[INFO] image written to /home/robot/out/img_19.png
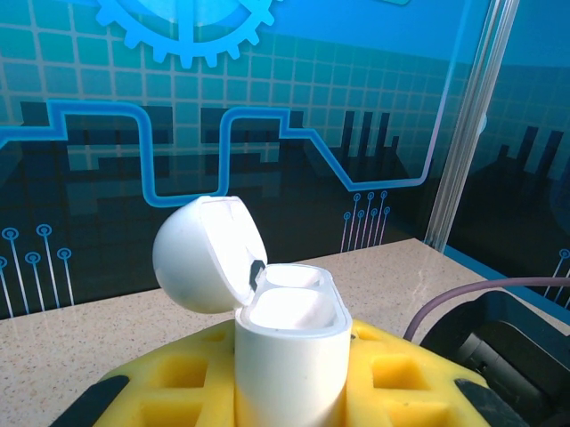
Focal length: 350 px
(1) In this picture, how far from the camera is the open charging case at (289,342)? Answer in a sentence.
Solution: The open charging case at (289,342) sits about 5.3 cm away.
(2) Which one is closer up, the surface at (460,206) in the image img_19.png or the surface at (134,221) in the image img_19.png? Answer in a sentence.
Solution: It's the surface at (134,221) in the image img_19.png.
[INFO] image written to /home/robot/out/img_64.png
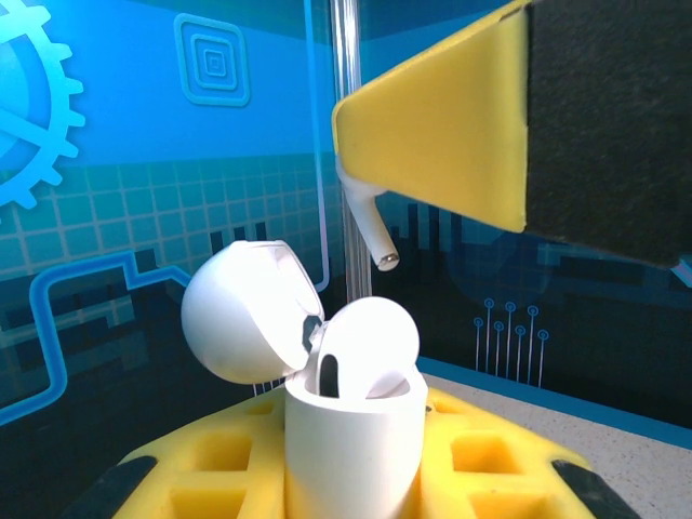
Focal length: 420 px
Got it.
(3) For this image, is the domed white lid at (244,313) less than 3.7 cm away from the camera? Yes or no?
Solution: No.
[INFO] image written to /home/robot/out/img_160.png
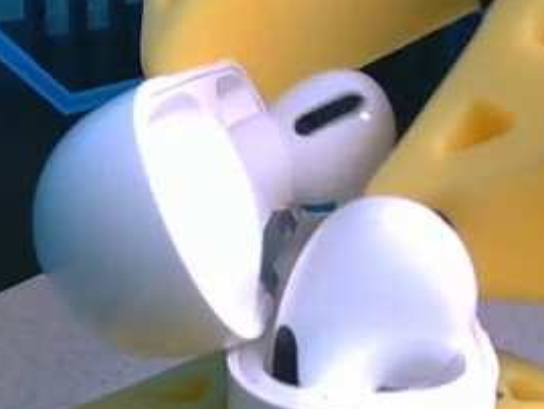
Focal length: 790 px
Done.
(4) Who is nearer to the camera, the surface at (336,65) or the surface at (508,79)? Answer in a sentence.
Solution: The surface at (508,79) is closer.
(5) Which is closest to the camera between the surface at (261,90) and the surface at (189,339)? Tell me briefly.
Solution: The surface at (189,339), it seems.
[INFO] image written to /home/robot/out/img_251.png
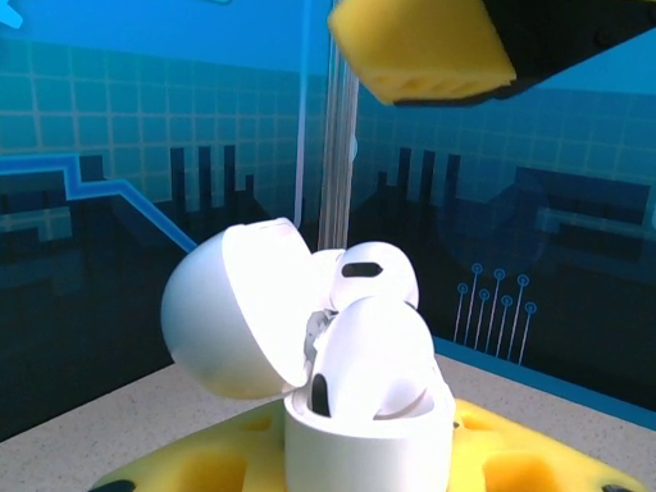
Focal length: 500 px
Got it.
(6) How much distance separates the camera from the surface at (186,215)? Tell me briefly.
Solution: About 67.5 cm from the camera.
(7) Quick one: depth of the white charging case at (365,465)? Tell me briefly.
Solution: Roughly 5.9 cm from the viewpoint.
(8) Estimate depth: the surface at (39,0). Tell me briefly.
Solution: 48.8 cm from the camera.
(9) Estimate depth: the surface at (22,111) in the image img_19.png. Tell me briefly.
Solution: 41.0 cm or so.
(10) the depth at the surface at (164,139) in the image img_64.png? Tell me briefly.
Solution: Close to 55.4 cm.
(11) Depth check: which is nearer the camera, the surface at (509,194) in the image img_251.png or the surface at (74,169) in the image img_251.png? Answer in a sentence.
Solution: It's the surface at (74,169) in the image img_251.png.
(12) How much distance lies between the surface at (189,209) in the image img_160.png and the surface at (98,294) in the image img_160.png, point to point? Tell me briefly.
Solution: About 1.1 cm.
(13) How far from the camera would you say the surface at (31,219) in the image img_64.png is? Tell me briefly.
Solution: Somewhere near 44.7 cm.
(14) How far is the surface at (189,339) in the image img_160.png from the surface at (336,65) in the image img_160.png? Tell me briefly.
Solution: Close to 6.4 cm.
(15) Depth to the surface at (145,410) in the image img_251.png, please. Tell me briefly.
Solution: Close to 60.2 cm.
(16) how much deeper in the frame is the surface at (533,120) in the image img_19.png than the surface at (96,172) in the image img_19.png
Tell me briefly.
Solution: About 18.7 cm further away.
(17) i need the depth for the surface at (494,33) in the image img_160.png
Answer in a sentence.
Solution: The depth is 6.5 cm.
